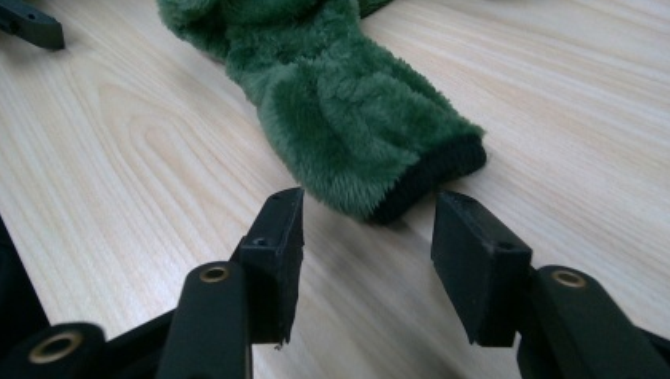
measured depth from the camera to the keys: keys not visible
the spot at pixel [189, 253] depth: 0.130 metres
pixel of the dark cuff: [431, 179]
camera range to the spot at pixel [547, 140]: 0.128 metres
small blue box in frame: 0
